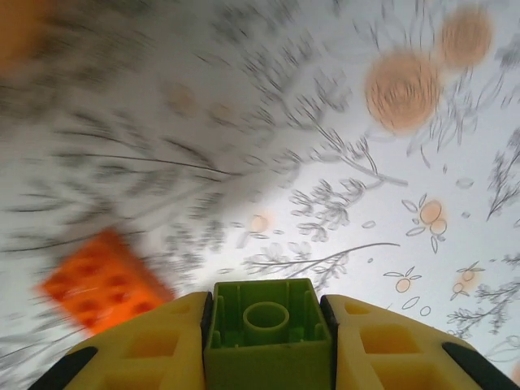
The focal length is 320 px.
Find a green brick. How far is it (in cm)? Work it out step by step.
Pixel: (270, 340)
Edges: (209, 334), (330, 334)
Size in pixels = 330 - 209 = 121 px
True size ~ 2.8 cm
Depth = focal length * true size / size in pixels = 320 * 2.8 / 121 = 7.4 cm
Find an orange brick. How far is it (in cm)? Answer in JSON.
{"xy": [101, 284], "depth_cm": 12.9}
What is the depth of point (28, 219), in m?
0.139
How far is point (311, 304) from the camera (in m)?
0.085
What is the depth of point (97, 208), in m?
0.142
